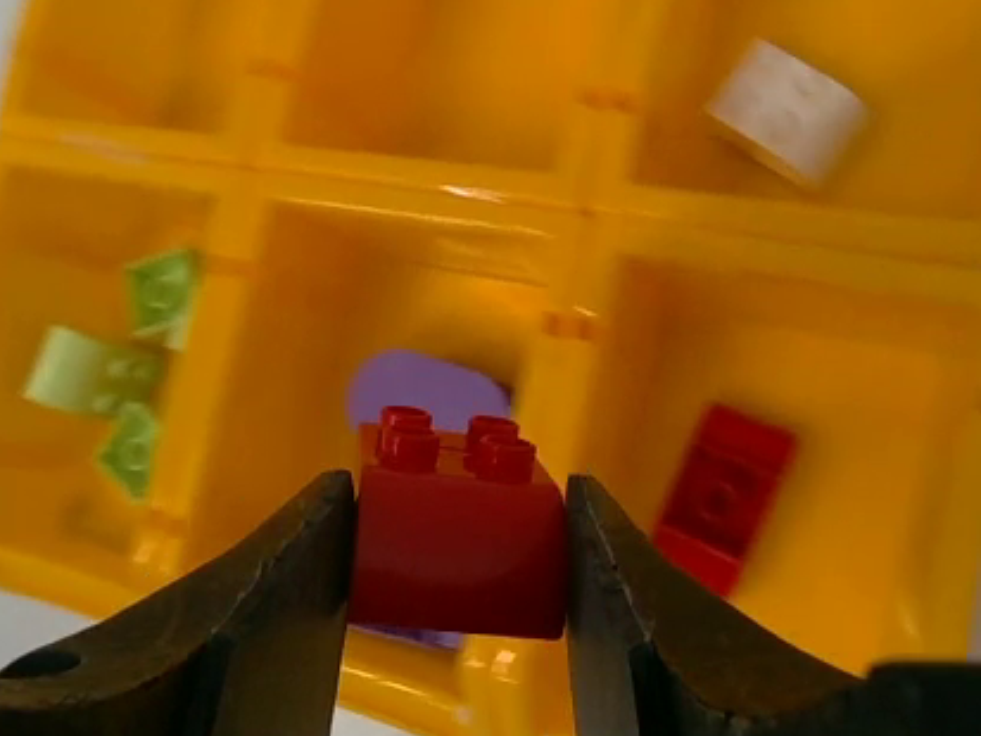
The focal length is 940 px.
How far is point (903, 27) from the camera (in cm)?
32.6
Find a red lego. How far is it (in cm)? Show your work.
Pixel: (739, 457)
Edges: (677, 479), (764, 518)
Span in the image = sqrt((764 - 677)^2 + (518 - 479)^2) = 95 px
True span ≈ 3.1 cm
Depth = focal length * true span / span in the image = 940 * 3.1 / 95 = 30.7 cm
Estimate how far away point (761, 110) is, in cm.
32.0
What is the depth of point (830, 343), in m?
0.321
